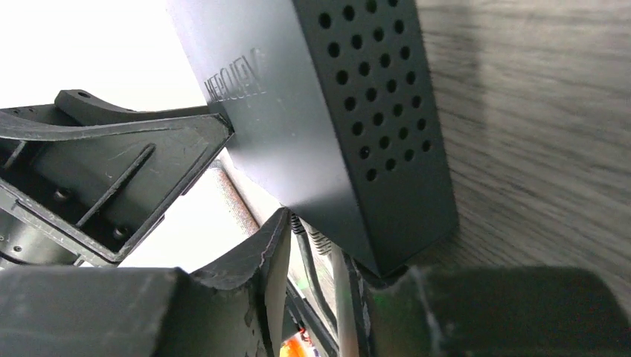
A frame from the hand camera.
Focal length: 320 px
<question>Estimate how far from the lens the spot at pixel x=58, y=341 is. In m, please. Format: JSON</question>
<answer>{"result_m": 0.030}</answer>
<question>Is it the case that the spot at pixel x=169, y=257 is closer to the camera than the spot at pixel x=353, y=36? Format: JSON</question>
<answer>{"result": false}</answer>
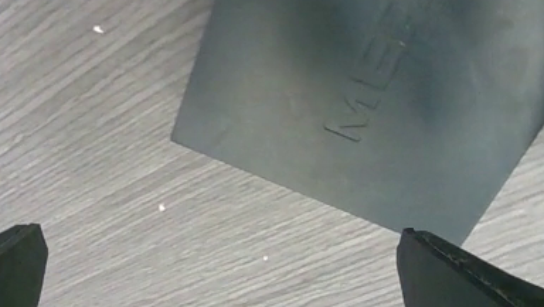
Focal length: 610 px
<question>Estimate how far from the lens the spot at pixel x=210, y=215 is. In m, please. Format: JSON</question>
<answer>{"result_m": 0.238}</answer>
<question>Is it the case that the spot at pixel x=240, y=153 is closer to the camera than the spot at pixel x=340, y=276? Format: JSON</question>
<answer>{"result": true}</answer>
